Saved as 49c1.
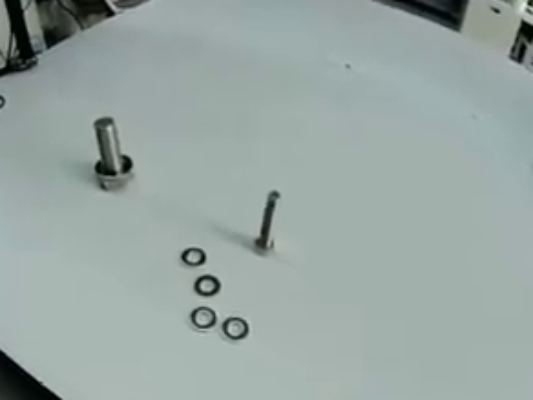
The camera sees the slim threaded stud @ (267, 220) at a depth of eleven inches.
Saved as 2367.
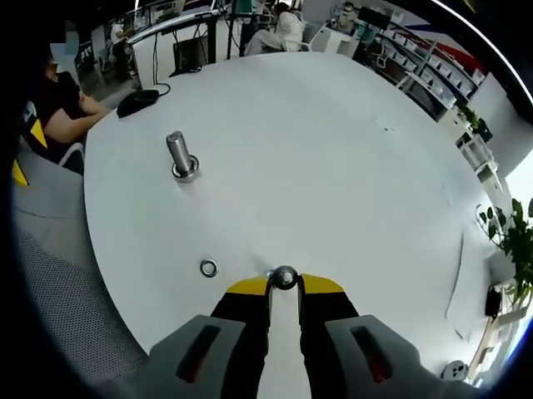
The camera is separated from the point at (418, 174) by eleven inches.
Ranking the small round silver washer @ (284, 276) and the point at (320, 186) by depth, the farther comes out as the point at (320, 186).
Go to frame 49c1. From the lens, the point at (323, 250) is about thirteen inches away.
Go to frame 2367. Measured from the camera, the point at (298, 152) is ten inches away.
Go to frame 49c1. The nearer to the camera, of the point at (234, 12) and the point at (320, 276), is the point at (320, 276).
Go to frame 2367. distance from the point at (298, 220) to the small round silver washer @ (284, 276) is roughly three inches
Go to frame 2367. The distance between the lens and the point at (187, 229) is seven inches.
